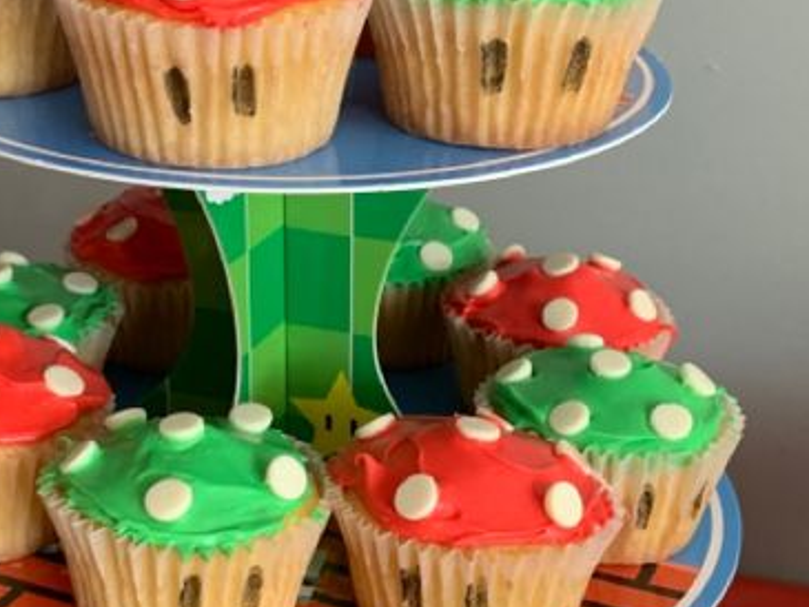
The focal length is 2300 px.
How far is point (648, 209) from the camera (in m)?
0.85
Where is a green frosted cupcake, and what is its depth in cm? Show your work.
Location: (187, 530)
Edges: (58, 535), (322, 526)
Size in the image = √((322 − 58)² + (535 − 526)²) = 264 px
Real size ≈ 6.8 cm
Distance = focal length × real size ÷ size in the image = 2300 × 6.8 ÷ 264 = 59.2 cm
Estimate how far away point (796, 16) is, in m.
0.80
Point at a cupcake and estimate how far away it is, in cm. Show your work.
Location: (211, 29)
Edges: (58, 14), (355, 38)
Size in the image = √((355 − 58)² + (38 − 14)²) = 298 px
Real size ≈ 7.6 cm
Distance = focal length × real size ÷ size in the image = 2300 × 7.6 ÷ 298 = 58.7 cm
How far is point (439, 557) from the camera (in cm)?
57.8
